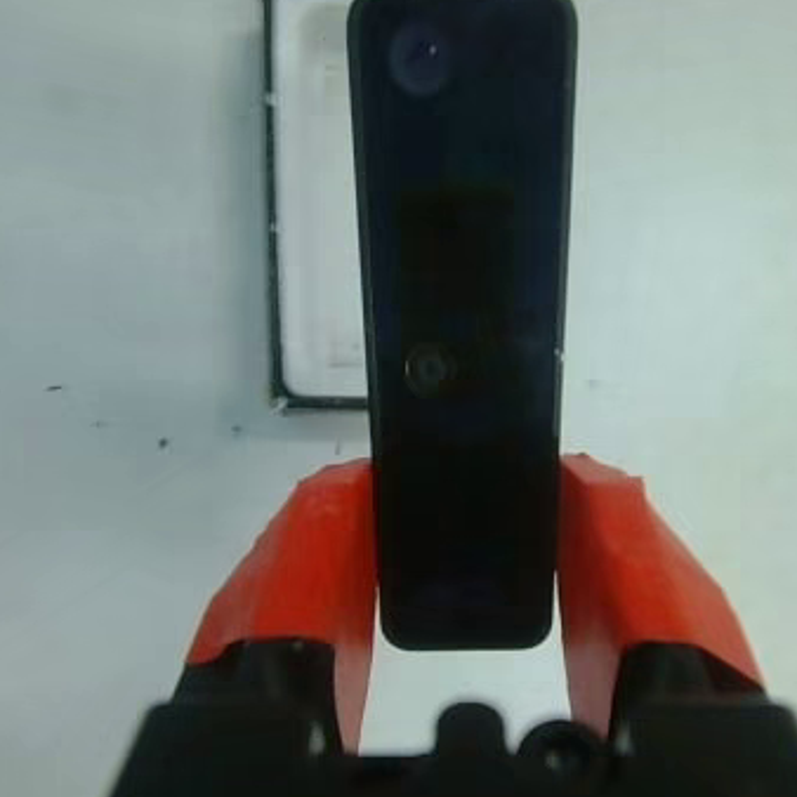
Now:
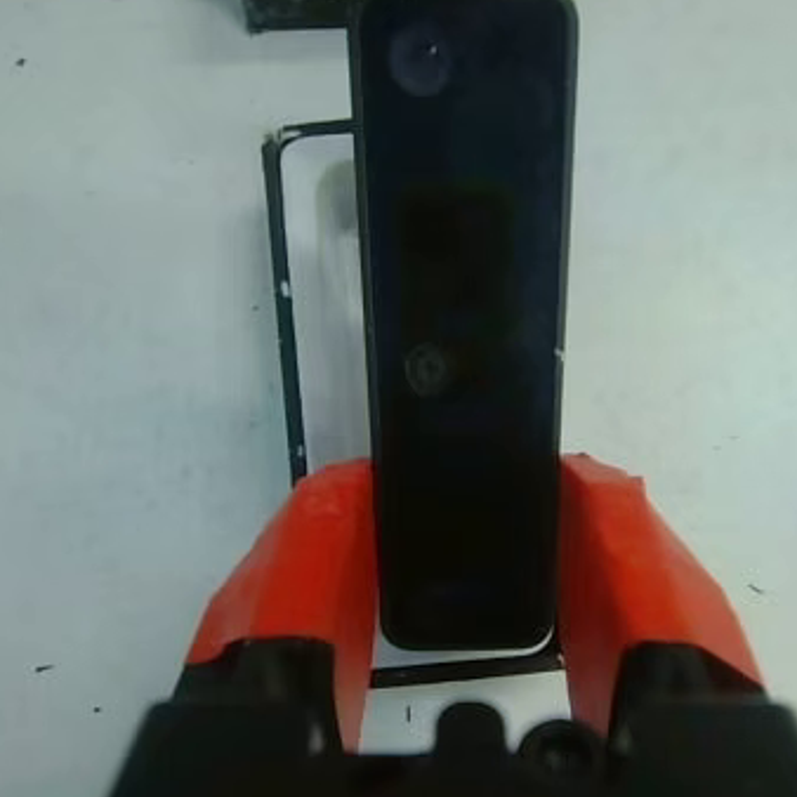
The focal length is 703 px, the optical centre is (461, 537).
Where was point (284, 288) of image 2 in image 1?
[268, 94]
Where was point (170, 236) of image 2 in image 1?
[170, 42]
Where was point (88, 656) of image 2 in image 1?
[92, 382]
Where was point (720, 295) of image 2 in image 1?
[603, 154]
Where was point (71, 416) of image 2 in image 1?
[82, 185]
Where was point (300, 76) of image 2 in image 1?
out of view
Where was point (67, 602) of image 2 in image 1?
[75, 337]
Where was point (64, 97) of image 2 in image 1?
out of view
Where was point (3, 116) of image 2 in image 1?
out of view
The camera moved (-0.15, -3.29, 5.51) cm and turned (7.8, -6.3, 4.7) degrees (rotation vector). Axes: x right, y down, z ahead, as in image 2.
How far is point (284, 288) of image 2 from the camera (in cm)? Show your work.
Match in image 1: (268, 94)
Lens distortion: small
With the camera's turn undone = (268, 94) rotated by (-7.8, 6.3, -4.7) degrees = (331, 239)
Parallax in y = 239 - 288 = -49 px
Pixels from centre = 239 - 537 = -298 px
Depth = (focal length * move down - pixels from centre * move ahead) / parallax = (703 * (-3.29) - (-298) * 5.51) / (-49) = (-2312.87 - (-1641.98)) / (-49) = -670.89 / (-49) = 13.7 cm
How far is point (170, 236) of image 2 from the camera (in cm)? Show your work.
Match in image 1: (170, 42)
Lens distortion: small
With the camera's turn undone = (170, 42) rotated by (-7.8, 6.3, -4.7) degrees = (244, 208)
Parallax in x = 244 - 170 = 74 px
Pixels from centre = 244 - 461 = -217 px
Depth = (focal length * move right - pixels from centre * move ahead) / parallax = (703 * (-0.15) - (-217) * 5.51) / 74 = (-105.45 - (-1195.67)) / 74 = 1090.22 / 74 = 14.7 cm
